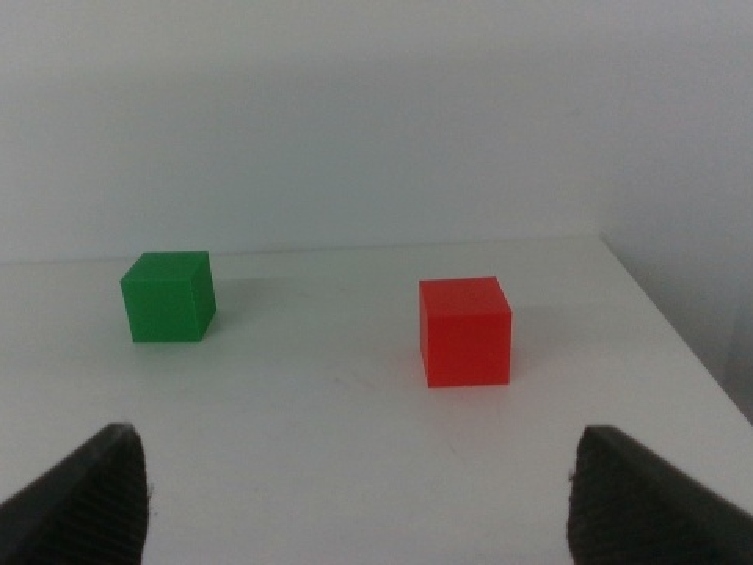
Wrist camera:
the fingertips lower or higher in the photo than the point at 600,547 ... Higher.
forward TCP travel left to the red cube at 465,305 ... 0.298 meters.
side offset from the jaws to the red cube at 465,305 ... Right 0.080 meters.
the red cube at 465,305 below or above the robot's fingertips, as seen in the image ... Above.
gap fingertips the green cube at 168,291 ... 0.399 meters.
